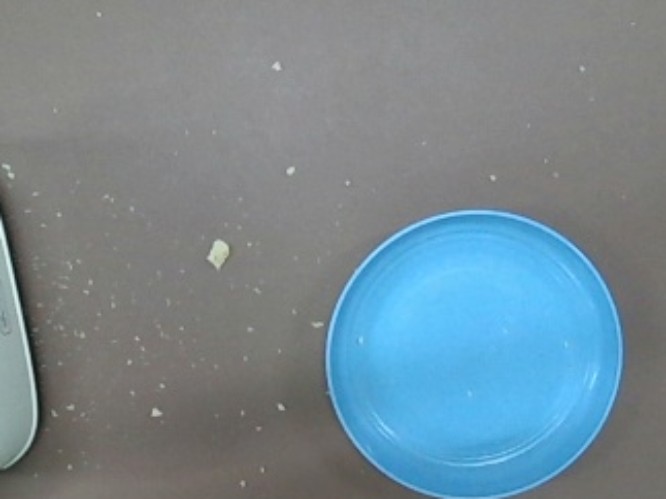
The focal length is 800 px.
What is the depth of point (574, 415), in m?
0.55
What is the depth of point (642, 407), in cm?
56.1
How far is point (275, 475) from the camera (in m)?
0.57
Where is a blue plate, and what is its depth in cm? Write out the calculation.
Location: (473, 349)
Edge pixels: (371, 458), (578, 251)
Size in the image = sqrt((578 - 371)^2 + (458 - 251)^2) = 293 px
Physical size: about 19.7 cm
Depth = focal length * physical size / size in the image = 800 * 19.7 / 293 = 53.8 cm
